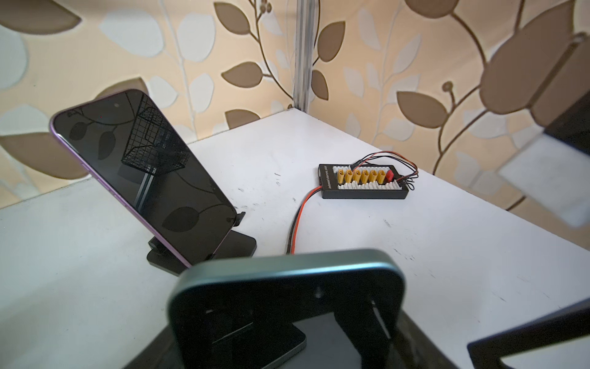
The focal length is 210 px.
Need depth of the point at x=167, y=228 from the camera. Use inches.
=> About 6.8in
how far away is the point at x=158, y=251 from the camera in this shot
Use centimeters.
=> About 24.3cm
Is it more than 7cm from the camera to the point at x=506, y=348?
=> Yes
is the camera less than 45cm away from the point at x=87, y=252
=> Yes
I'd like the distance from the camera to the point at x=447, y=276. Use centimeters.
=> About 24.6cm
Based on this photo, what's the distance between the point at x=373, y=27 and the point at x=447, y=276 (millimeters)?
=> About 451mm
